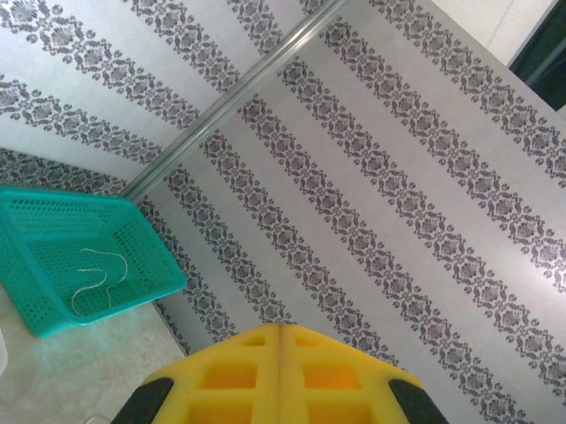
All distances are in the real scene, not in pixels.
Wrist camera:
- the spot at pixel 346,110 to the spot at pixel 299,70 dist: 15.8 cm
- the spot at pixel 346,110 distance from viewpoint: 80.3 cm
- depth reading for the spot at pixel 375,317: 75.9 cm
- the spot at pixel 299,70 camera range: 84.2 cm
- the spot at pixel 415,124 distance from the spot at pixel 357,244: 29.0 cm
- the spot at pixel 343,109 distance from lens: 80.6 cm
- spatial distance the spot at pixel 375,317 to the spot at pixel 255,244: 32.2 cm
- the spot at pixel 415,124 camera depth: 75.7 cm
